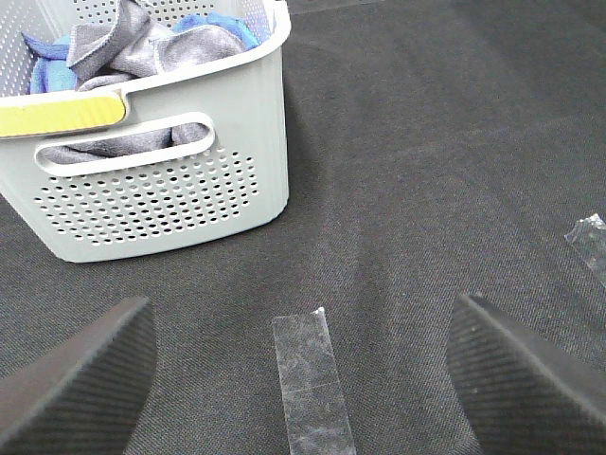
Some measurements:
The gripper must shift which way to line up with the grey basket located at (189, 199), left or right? Left.
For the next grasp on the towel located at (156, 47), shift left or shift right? Left, as far as I can tell.
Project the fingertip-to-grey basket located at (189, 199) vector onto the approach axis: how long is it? Close to 10.4 in.
